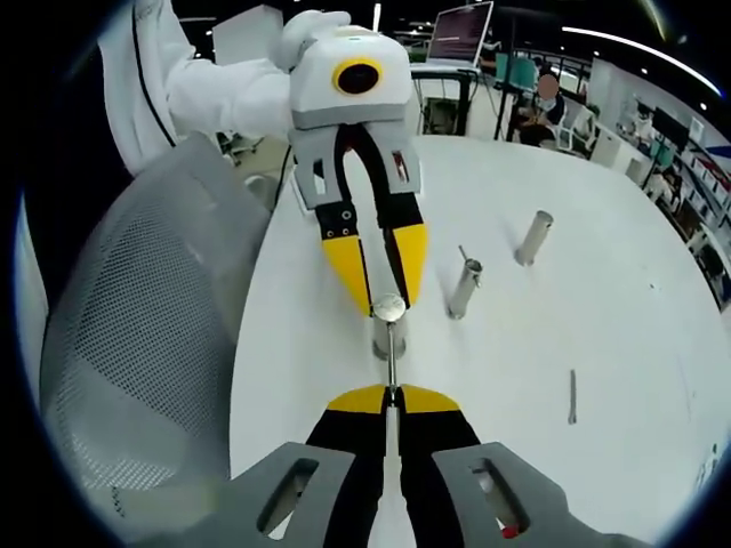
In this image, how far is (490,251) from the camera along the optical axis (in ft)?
0.825

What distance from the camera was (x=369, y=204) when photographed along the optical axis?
310 mm

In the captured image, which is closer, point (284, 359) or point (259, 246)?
point (284, 359)

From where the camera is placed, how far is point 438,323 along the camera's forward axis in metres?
0.201

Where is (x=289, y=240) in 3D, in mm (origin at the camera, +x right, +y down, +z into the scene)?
(-109, -47, 274)

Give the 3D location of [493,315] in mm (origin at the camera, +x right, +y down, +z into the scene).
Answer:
(103, 33, 203)

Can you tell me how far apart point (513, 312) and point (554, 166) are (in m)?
0.477

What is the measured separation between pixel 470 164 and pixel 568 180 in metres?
0.251

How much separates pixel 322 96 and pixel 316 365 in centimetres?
18.9

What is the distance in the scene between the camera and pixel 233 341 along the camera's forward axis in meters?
0.218

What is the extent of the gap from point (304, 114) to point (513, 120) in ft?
7.955

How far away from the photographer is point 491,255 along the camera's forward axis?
0.249 meters

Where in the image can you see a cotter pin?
(391, 353)

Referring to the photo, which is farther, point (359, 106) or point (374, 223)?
point (374, 223)

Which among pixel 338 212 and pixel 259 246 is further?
pixel 259 246

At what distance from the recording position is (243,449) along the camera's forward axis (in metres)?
0.133

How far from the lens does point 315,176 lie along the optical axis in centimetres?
13.3

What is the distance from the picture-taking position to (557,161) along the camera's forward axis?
1.478 feet
